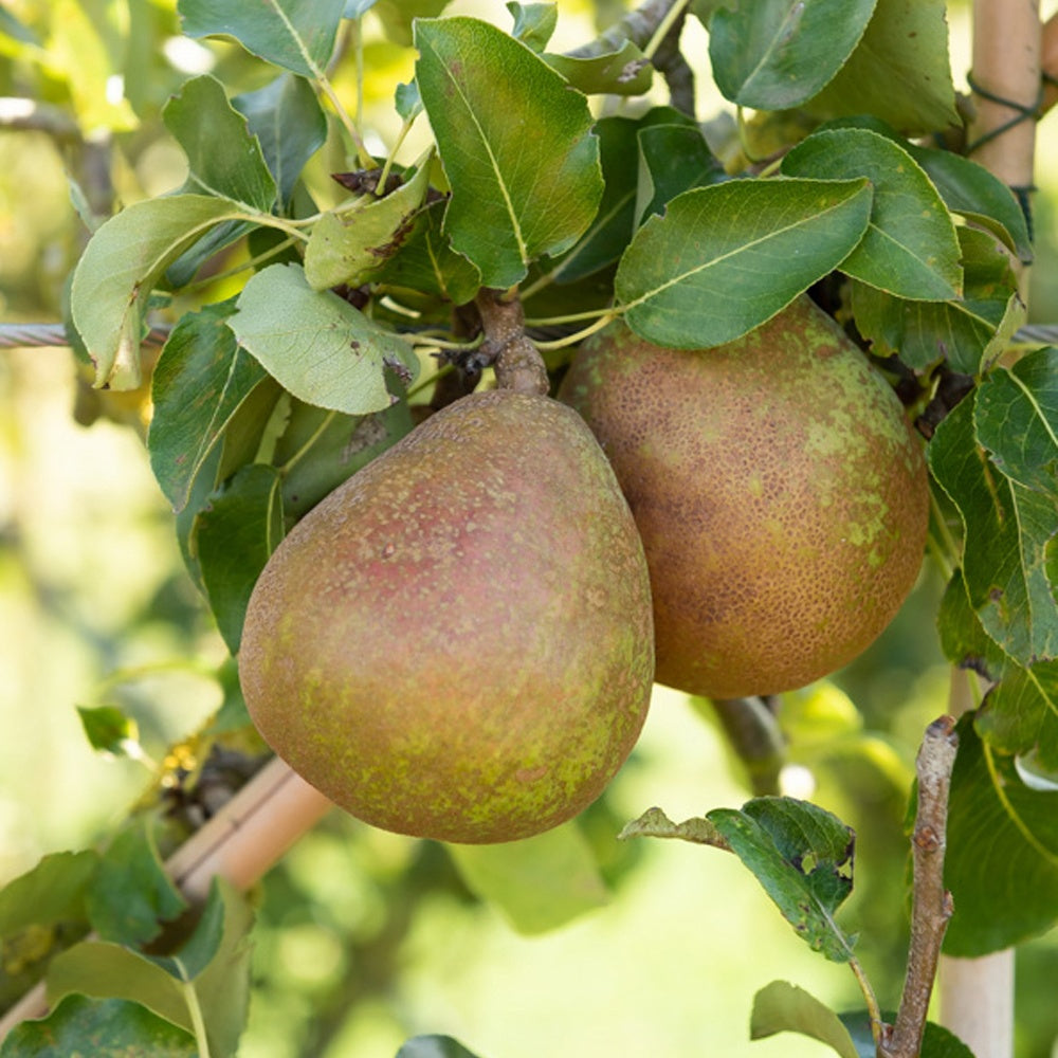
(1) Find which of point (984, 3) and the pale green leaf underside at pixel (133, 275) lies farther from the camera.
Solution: Point (984, 3).
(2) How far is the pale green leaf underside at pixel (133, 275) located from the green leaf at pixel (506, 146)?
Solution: 7.7 centimetres.
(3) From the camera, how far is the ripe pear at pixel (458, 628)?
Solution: 37.8 centimetres.
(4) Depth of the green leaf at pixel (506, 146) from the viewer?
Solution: 40.5 centimetres.
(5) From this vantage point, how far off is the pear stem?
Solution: 43.1 centimetres.
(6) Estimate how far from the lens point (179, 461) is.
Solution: 41.6 centimetres.
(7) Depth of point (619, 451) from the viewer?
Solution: 42.5 centimetres.
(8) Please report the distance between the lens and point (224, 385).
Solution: 42.0 centimetres.
